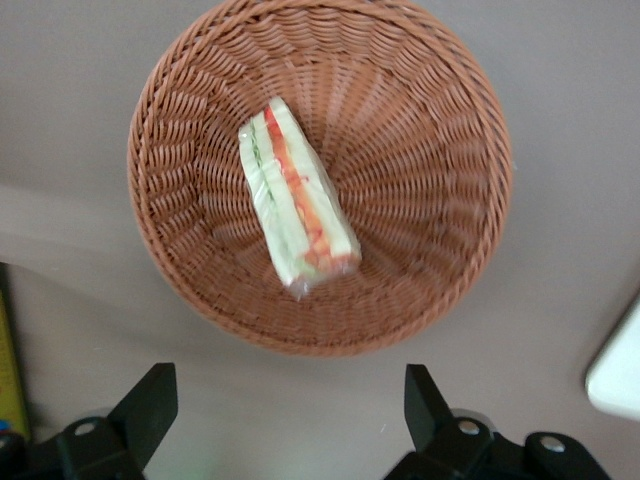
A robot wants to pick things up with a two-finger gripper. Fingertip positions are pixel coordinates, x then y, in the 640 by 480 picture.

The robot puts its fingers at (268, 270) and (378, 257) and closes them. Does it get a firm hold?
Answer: Yes

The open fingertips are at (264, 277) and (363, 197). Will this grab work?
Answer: Yes

